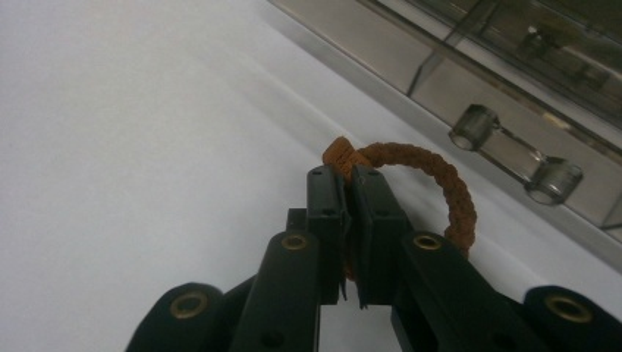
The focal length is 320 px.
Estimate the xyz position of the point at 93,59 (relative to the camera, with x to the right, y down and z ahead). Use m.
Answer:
(-0.111, -0.059, 0.161)

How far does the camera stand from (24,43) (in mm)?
165

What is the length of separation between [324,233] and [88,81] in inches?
5.97

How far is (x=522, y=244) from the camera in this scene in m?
0.13

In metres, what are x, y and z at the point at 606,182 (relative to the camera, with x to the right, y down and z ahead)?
(0.075, 0.002, 0.081)

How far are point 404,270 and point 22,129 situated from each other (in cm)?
17.9

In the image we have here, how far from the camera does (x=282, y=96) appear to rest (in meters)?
0.15

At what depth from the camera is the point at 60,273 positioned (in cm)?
12.5

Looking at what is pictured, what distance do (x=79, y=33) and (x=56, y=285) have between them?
0.13 m

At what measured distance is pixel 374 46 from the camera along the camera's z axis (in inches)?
4.06

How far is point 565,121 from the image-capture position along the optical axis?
7.7 centimetres

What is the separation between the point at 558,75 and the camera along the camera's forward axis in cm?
14.0

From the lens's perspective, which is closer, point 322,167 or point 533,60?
point 322,167

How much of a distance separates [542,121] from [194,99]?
137 mm

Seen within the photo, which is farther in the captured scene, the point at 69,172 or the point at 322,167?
the point at 69,172

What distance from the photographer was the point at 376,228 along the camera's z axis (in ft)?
0.24

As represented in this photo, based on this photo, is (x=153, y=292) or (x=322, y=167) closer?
(x=322, y=167)

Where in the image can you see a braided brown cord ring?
[440, 182]
